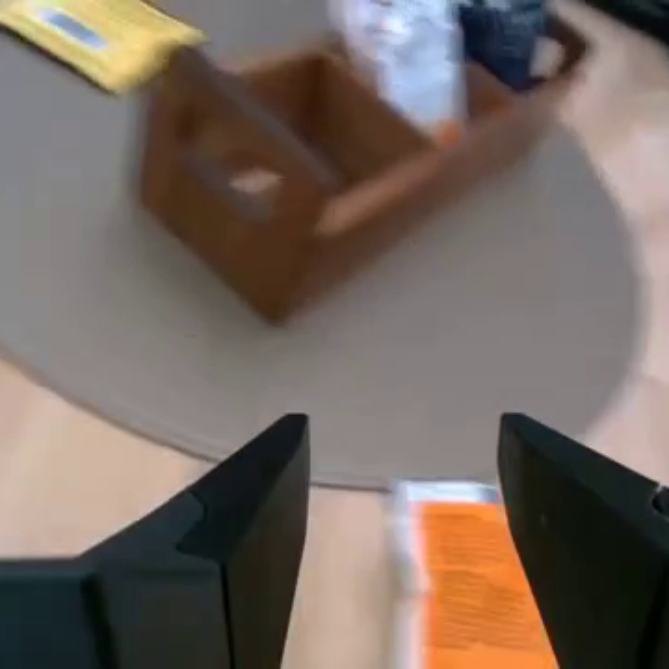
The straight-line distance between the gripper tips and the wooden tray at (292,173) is 0.096 metres.
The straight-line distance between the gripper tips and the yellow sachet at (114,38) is 0.248 metres.
